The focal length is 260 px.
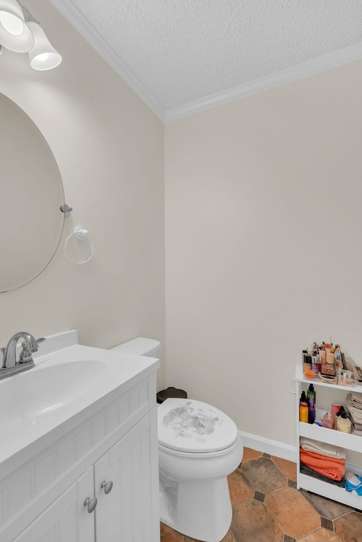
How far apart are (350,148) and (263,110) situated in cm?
62

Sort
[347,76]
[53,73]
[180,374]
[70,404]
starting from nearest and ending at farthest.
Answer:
[70,404] < [53,73] < [347,76] < [180,374]

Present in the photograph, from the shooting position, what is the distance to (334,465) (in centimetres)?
140

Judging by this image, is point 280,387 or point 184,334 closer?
point 280,387

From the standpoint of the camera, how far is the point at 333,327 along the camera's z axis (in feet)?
5.15

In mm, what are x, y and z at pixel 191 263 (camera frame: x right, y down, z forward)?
(80, -55, 2021)

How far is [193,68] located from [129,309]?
1.59 metres

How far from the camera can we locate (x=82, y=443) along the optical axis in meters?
0.69

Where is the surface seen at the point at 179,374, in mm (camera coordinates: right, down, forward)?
(-8, 824, 2088)

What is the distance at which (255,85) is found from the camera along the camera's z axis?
177cm

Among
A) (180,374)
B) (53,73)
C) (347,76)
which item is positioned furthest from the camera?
(180,374)

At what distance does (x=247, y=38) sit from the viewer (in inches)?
57.7

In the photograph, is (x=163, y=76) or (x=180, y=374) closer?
(x=163, y=76)

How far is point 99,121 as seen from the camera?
4.85 feet

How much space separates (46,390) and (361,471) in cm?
175

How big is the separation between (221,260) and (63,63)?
55.2 inches

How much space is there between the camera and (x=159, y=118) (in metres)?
2.05

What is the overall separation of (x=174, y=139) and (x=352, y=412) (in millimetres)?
2141

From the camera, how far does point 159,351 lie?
2.05 metres

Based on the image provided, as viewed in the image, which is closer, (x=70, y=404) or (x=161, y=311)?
(x=70, y=404)

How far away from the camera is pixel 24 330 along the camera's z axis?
1.08m

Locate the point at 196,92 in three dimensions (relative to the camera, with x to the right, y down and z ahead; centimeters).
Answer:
(11, -127, 188)

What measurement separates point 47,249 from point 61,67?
871 millimetres
